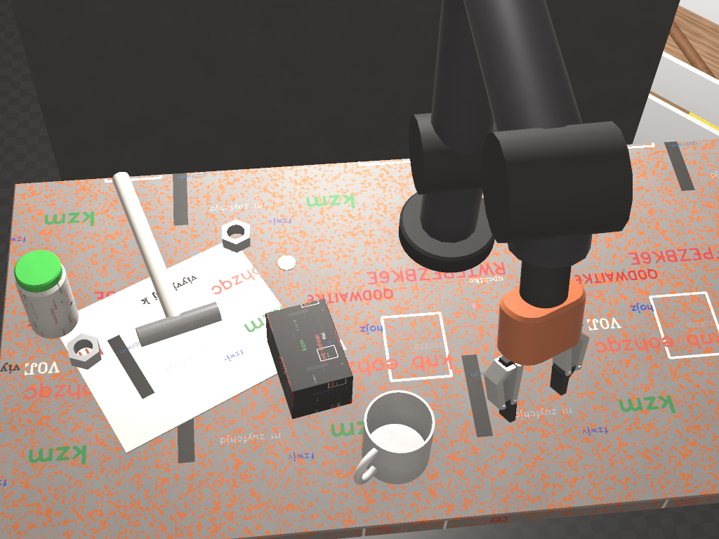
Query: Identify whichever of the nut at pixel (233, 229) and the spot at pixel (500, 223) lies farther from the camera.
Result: The nut at pixel (233, 229).
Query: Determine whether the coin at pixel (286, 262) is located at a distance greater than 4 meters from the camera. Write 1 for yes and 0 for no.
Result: 0
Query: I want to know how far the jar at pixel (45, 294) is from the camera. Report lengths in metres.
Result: Around 1.40 meters.
